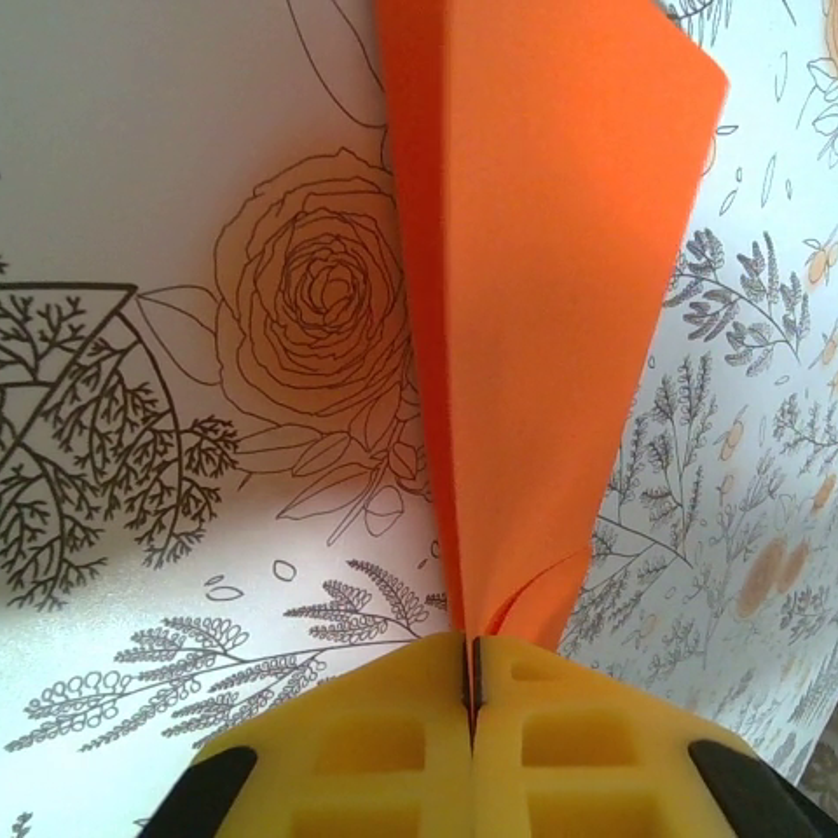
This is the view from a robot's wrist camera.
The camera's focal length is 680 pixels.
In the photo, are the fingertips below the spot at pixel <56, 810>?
No.
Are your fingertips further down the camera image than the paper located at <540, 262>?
Yes.
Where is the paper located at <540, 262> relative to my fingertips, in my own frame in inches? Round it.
0 inches to the right, 2 inches up, 2 inches forward.
